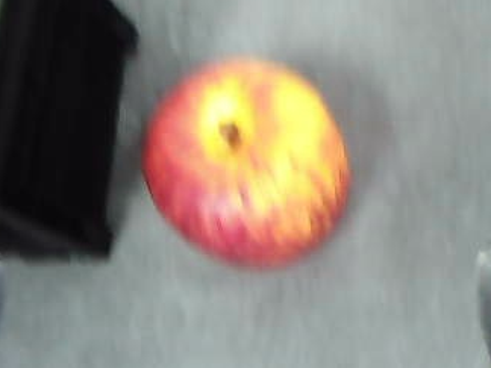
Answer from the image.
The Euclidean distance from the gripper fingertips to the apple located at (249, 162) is 0.10 m.
